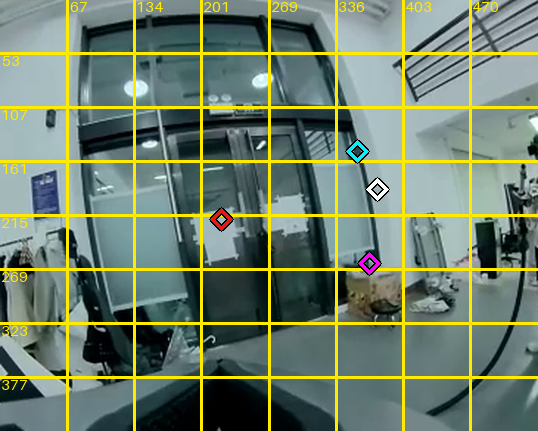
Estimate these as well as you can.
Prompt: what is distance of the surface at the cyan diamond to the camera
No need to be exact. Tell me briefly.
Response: Looks like 3.3 metres.

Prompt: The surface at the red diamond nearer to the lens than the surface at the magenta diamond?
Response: Yes.

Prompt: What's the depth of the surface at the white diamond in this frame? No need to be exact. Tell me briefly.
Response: Depth: 3.1 metres.

